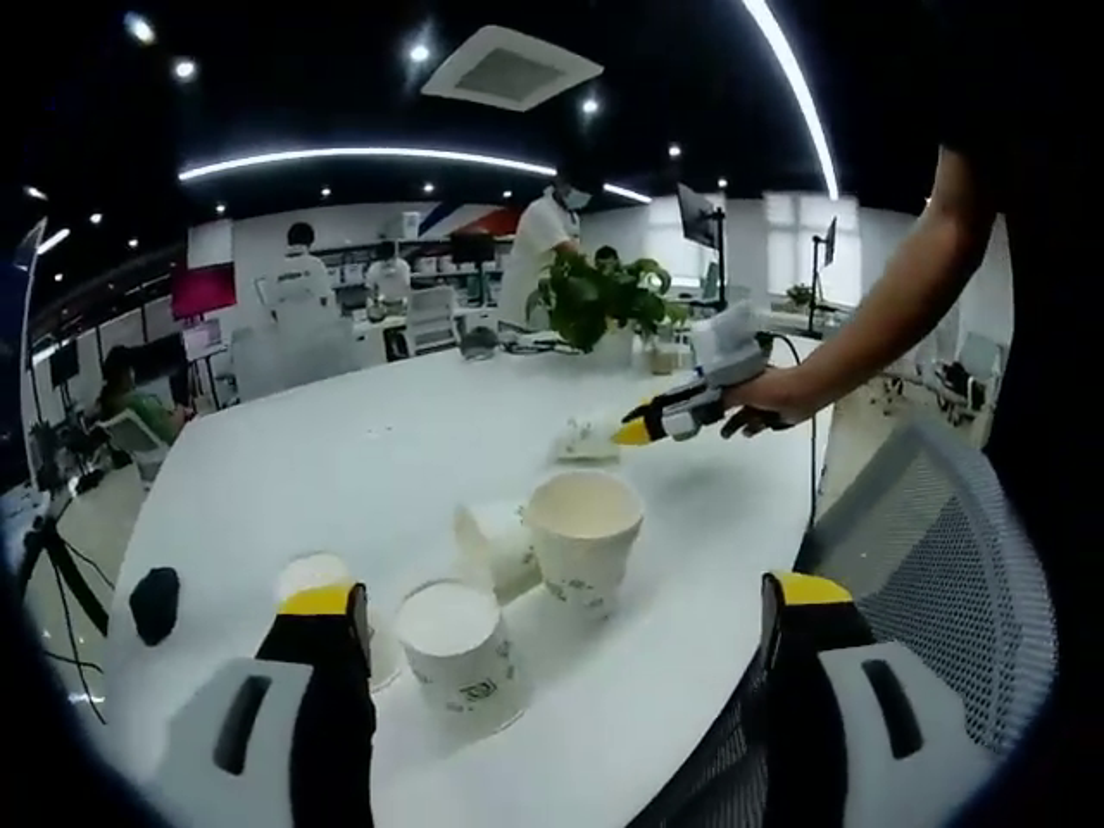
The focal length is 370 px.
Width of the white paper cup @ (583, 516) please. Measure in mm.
63 millimetres.
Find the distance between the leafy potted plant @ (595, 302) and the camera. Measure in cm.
81.1 centimetres.
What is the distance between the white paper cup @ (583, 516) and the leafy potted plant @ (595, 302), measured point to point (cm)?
68.2 centimetres.
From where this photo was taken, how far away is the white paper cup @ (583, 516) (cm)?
21.2 centimetres.
